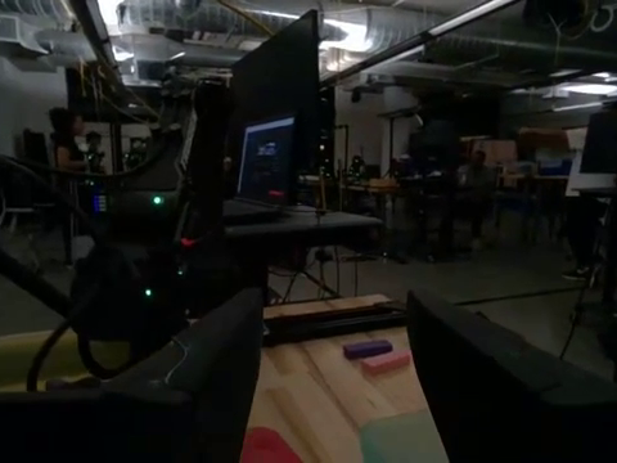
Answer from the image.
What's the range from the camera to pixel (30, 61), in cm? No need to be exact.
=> 475
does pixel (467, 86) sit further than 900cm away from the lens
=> no
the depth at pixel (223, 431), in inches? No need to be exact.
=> 3
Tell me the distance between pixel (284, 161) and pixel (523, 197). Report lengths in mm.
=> 4880
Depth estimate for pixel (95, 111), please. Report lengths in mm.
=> 4795
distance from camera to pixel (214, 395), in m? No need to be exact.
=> 0.07
